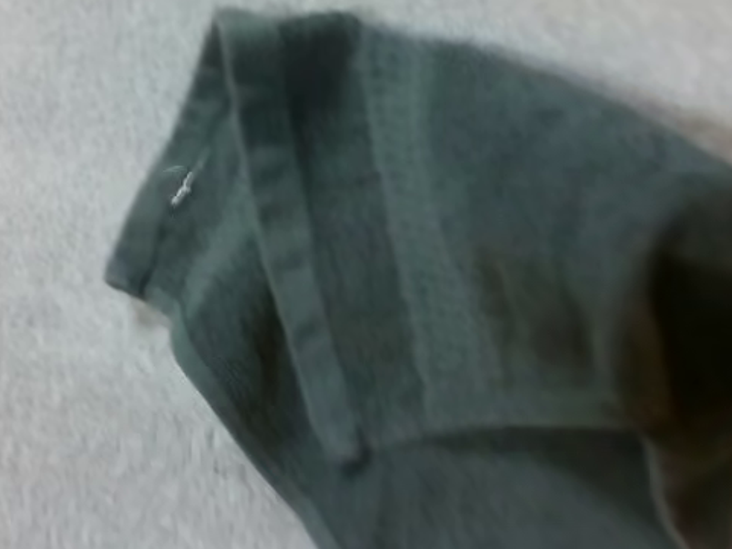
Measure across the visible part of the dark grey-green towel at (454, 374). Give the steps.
Physical size ~ 23.8 cm
Opposite edges: (114, 251), (714, 469)
Apparent size = sqrt((714 - 114)**2 + (469 - 251)**2) = 638 px
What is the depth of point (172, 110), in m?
0.36
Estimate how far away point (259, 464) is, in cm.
34.5
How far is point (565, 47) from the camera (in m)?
0.31
